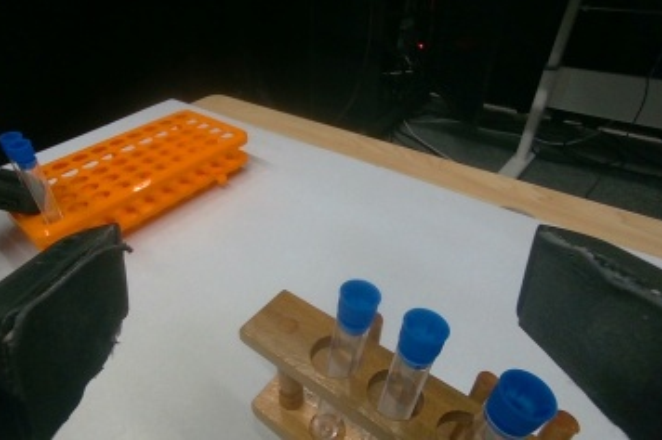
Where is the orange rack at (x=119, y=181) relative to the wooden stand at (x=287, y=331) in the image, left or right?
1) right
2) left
2

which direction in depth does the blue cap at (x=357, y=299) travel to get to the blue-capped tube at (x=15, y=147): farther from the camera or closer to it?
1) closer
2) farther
2

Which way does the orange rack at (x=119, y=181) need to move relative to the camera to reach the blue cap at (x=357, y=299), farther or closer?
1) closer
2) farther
1

